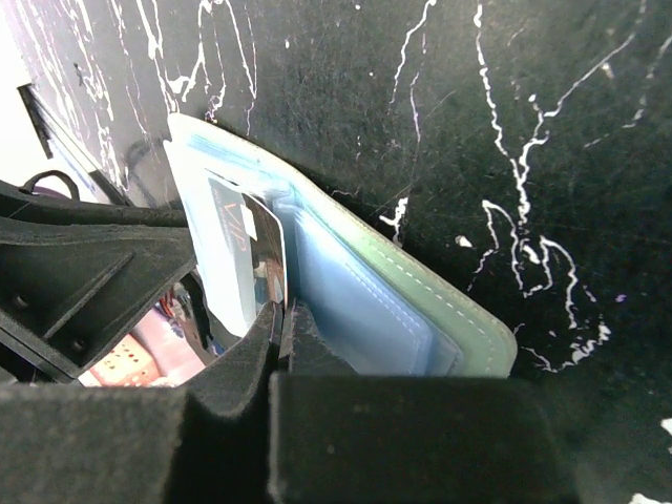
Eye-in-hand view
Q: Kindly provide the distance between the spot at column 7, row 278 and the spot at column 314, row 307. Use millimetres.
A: 125 mm
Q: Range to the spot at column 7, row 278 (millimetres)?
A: 171 mm
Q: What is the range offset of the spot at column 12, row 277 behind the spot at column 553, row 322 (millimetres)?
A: 79 mm
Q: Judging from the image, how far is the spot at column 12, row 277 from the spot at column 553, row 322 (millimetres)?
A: 189 mm
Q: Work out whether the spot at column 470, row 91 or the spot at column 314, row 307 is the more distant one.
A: the spot at column 314, row 307
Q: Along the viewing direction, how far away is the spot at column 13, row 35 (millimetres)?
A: 432 mm
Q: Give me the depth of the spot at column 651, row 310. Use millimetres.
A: 77 mm
